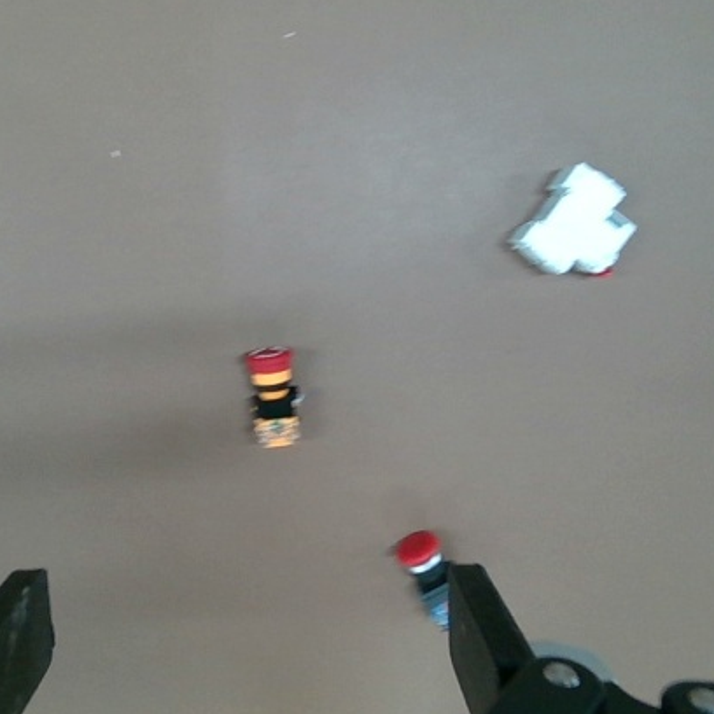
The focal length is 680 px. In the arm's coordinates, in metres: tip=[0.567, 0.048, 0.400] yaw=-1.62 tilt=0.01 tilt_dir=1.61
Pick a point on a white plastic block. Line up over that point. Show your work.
White plastic block: pixel (574, 219)
Where the gripper would land: (283, 350)
Offset right in the image ≈ 0.227 m
Offset up in the image ≈ 0.100 m
Image right, in the arm's axes = (cos(yaw), sin(yaw)) = (cos(-1.62), sin(-1.62)) = (-0.049, -0.999)
Image up, in the arm's axes = (-sin(yaw), cos(yaw)) = (0.999, -0.049)
Move = offset right × image right + offset up × image up = 0.227 × (-0.049, -0.999) + 0.100 × (0.999, -0.049) = (0.089, -0.232) m
Goal = tip + move = (0.567, 0.048) + (0.089, -0.232) = (0.656, -0.184) m
Distance to move = √(0.089² + (-0.232)²) = 0.248 m
Already lined up (within 0.02 m)? 0.248 ≥ 0.02, so no
